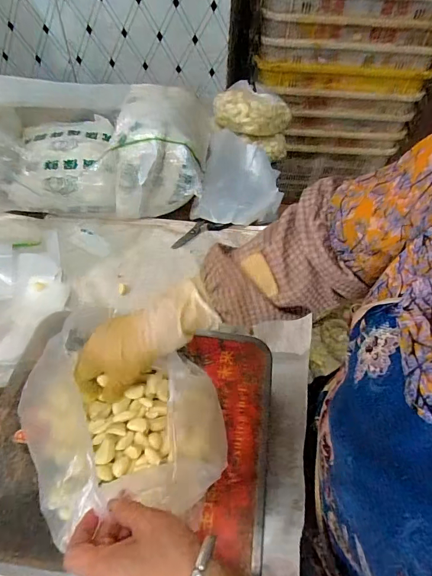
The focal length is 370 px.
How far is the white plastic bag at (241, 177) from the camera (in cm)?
85.2
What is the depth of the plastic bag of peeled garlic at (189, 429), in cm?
42.1
